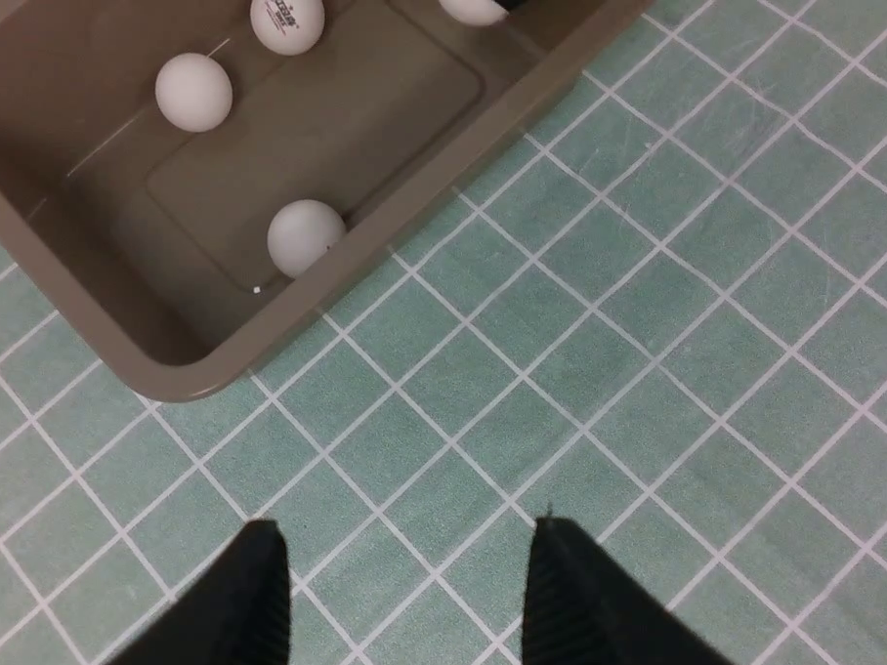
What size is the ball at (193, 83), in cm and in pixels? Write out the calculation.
Physical size ≈ 3.9 cm
Opposite edges: (193, 53), (193, 132)
Size in the image = 132 − 53 = 79 px
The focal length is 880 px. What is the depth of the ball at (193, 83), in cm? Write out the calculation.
Depth = focal length × physical size ÷ size in the image = 880 × 3.9 ÷ 79 = 43.4 cm
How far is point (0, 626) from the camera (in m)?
0.413
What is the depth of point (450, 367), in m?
0.425
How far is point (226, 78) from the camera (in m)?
0.466
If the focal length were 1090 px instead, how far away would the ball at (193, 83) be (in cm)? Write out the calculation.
Depth = focal length × physical size ÷ size in the image = 1090 × 3.9 ÷ 79 = 53.8 cm
